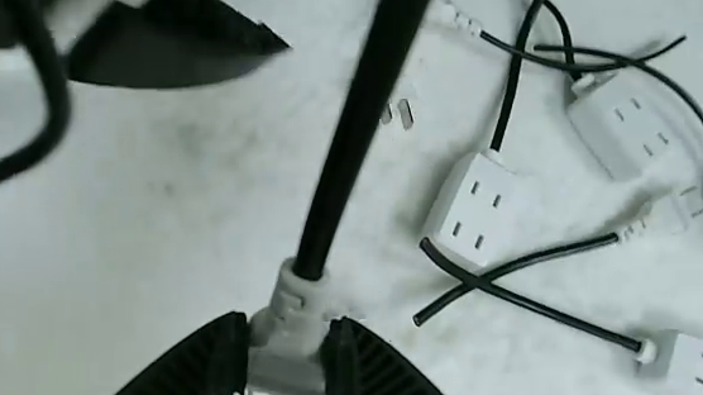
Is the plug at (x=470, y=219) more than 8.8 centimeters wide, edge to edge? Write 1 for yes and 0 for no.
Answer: 0
